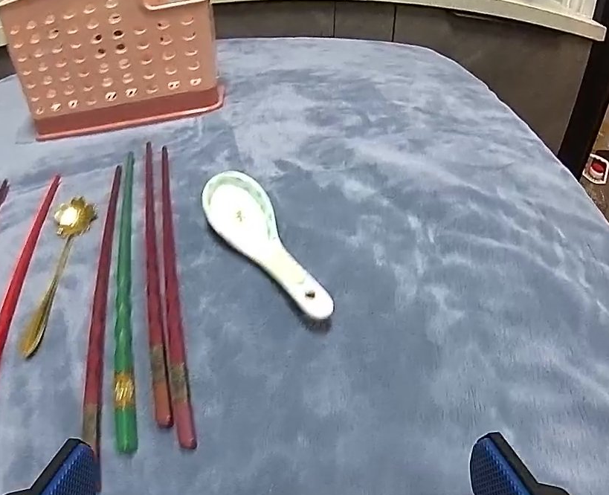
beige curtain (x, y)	Not in frame
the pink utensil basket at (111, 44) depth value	0.332 metres
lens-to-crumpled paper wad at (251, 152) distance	Not found
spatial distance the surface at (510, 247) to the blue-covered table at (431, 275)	0.059 metres
